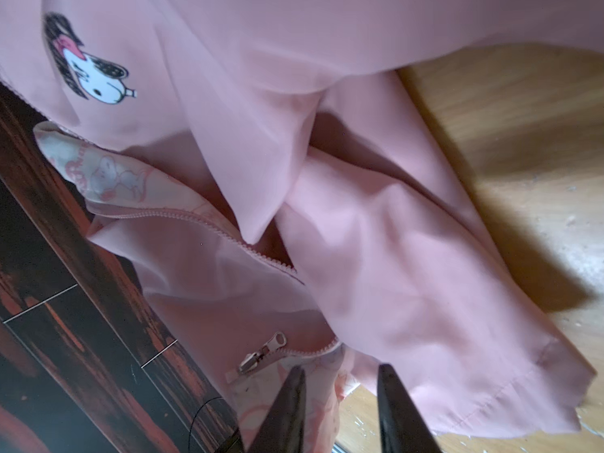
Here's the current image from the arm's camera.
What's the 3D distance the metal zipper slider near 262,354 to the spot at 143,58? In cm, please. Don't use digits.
nineteen centimetres
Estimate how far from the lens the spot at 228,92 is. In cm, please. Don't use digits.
eleven centimetres
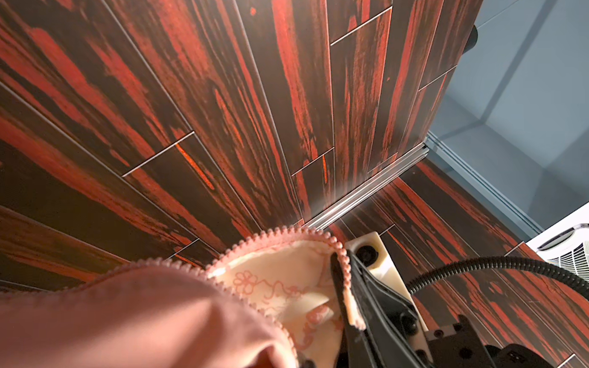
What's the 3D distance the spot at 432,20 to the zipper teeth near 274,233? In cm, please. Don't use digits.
fifty-four centimetres
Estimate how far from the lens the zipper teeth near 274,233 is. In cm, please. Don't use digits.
fourteen centimetres
